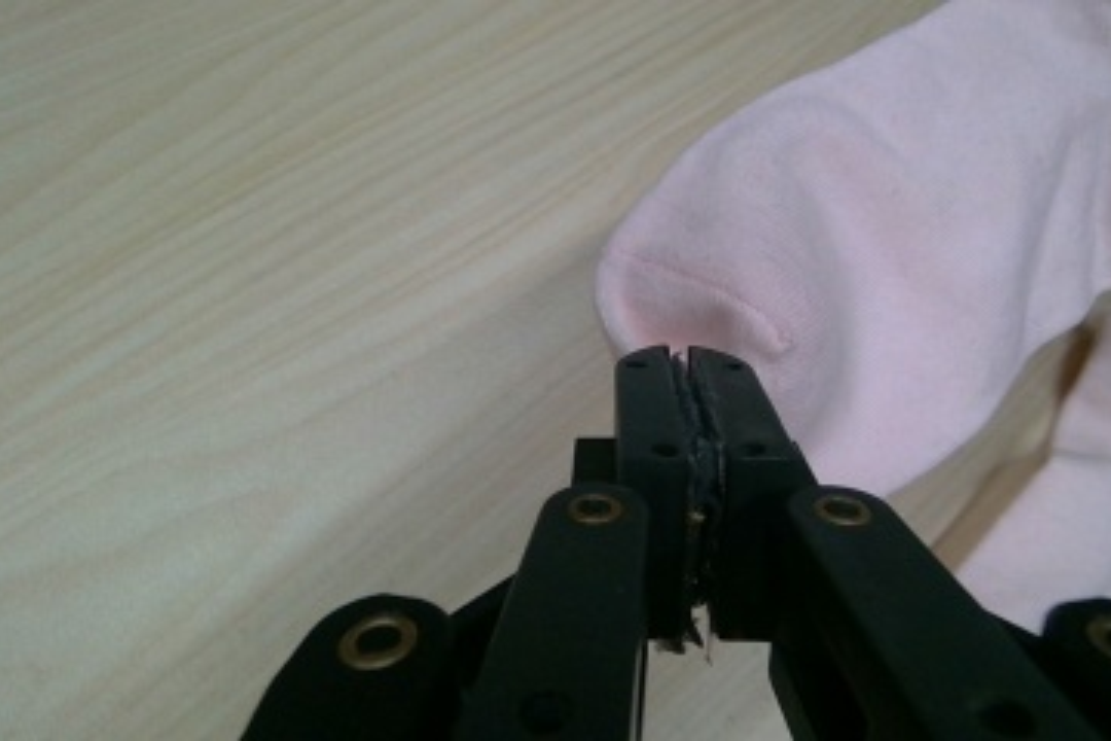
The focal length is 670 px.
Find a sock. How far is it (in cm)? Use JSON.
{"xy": [995, 171], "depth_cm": 12.8}
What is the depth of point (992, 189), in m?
0.126
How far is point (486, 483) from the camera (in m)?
0.168
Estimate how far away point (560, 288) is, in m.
0.193
